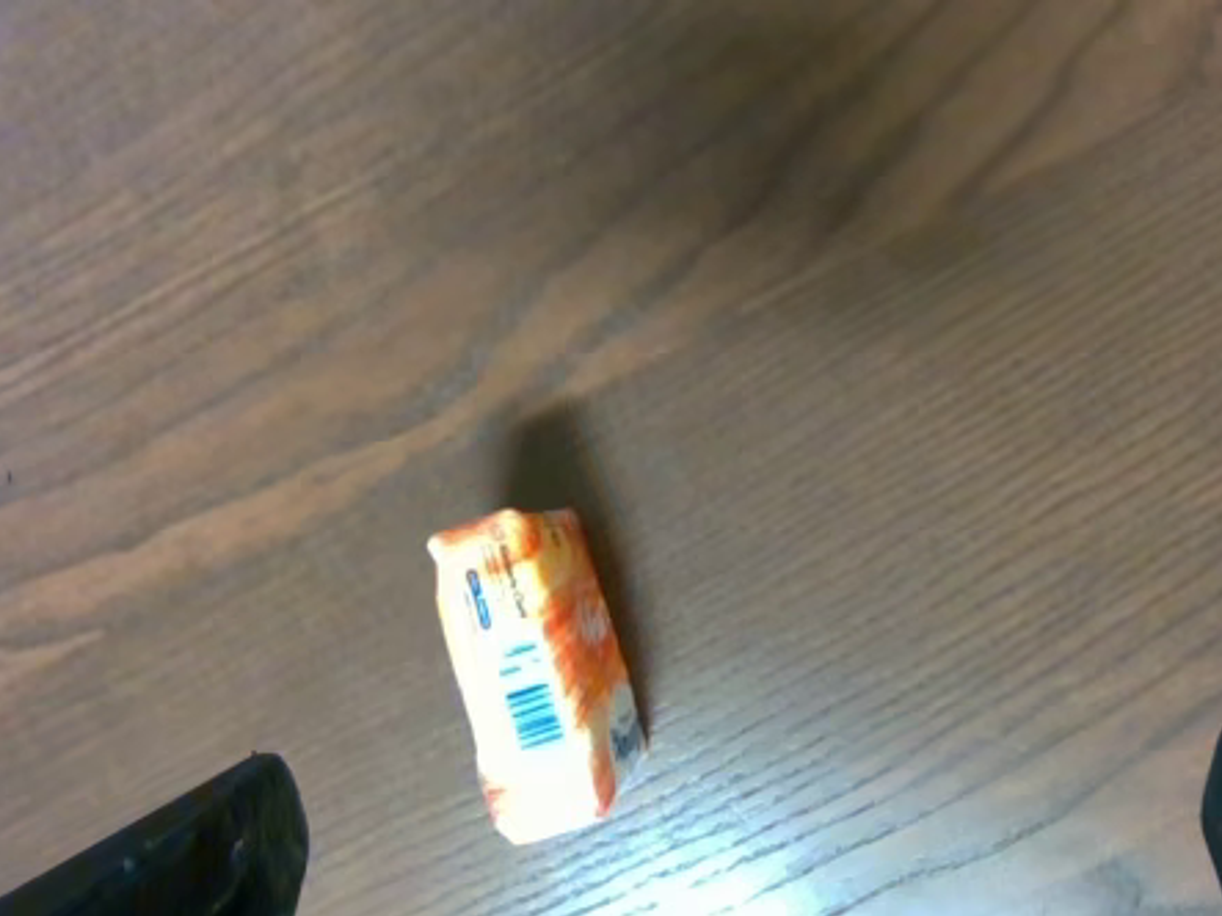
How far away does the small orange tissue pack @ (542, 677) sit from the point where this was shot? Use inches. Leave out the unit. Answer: 8.1
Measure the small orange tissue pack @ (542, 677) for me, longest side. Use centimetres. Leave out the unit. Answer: 7.4
